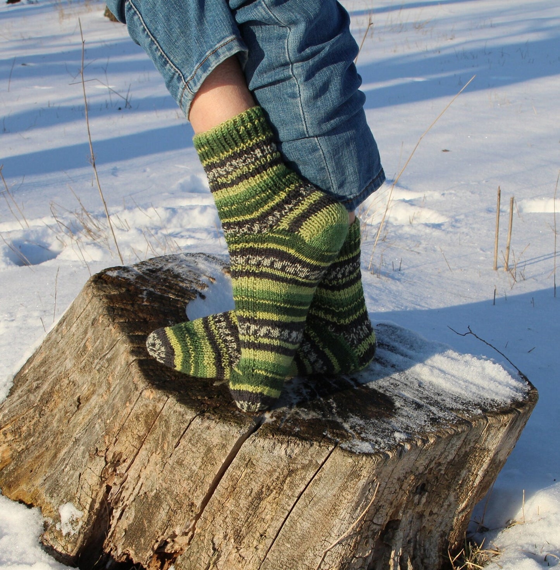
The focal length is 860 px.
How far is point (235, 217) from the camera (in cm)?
95.5
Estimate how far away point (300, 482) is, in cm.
88.8
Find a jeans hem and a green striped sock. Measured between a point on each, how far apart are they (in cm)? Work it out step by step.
Jeans hem: at (207, 69), depth ≈ 88.7 cm
Green striped sock: at (267, 248), depth ≈ 96.2 cm
Gap across the image ≈ 19.2 cm
Depth gap = 96.2 - 88.7 = 7.5 cm
Distance = sqrt(gap across the image^2 + depth gap^2) = sqrt(19.2^2 + 7.5^2) = 20.6 cm
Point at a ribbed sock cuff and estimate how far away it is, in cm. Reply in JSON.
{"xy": [233, 135], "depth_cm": 90.8}
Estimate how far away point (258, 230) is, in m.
0.959
